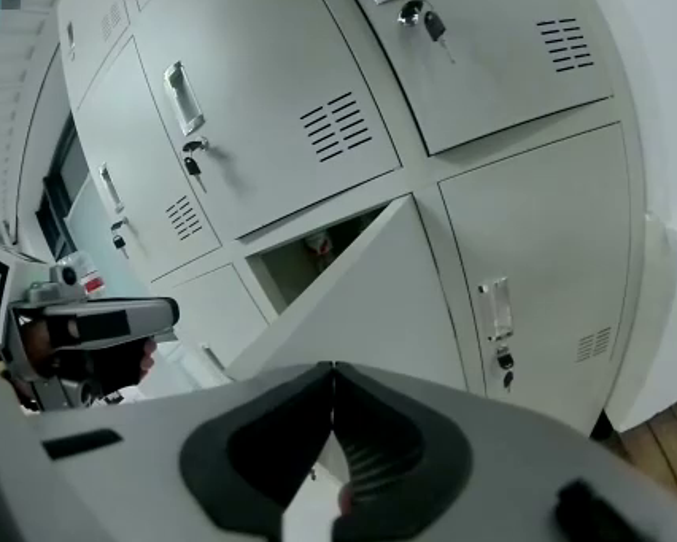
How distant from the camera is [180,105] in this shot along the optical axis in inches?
9.97

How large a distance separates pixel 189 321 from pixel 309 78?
512mm

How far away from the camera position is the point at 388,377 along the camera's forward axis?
0.098 m

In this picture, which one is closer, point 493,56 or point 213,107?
point 493,56

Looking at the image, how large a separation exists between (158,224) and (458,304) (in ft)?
1.703

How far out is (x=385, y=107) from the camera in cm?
22.2

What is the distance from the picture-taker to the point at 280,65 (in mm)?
216

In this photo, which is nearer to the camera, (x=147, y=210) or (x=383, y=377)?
(x=383, y=377)

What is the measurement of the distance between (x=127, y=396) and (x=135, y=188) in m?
1.624

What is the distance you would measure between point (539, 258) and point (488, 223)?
9.0 centimetres

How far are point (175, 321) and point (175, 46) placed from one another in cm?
37.8

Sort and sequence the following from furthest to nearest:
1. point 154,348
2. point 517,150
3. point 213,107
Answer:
1. point 213,107
2. point 517,150
3. point 154,348

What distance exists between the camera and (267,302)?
0.391 metres

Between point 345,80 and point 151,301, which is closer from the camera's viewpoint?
point 151,301

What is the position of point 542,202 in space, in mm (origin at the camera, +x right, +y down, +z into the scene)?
(243, -75, 228)

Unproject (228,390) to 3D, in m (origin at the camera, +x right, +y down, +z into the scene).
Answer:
(-0.040, 0.045, 0.080)

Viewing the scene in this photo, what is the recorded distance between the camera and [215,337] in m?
0.478

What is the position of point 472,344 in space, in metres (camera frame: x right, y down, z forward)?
(0.204, 0.115, 0.338)

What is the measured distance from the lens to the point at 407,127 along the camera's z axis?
0.748 ft

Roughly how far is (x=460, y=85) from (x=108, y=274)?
2.506 m

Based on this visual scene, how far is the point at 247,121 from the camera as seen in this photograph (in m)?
0.253

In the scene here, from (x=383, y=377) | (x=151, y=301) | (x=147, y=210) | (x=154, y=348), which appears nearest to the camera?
(x=383, y=377)

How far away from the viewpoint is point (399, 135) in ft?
0.767
